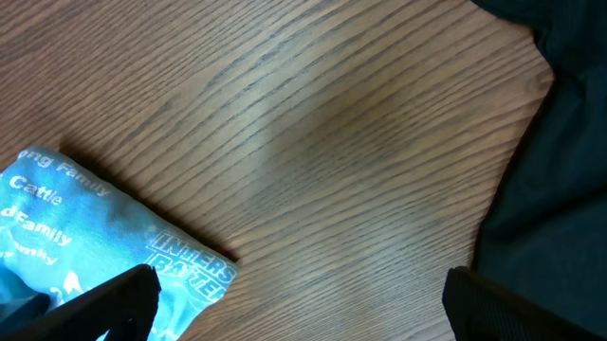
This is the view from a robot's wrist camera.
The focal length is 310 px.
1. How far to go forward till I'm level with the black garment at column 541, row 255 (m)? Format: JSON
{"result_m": 0.133}
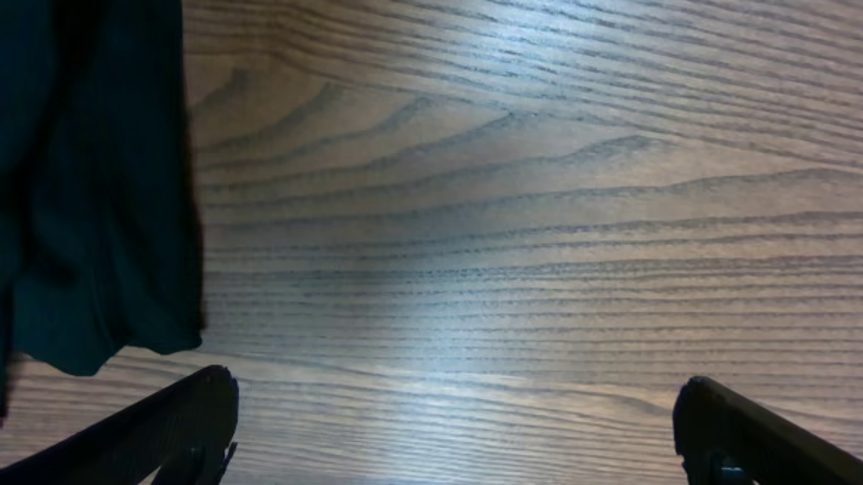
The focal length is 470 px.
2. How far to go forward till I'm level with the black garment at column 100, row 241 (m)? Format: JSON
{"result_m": 0.062}
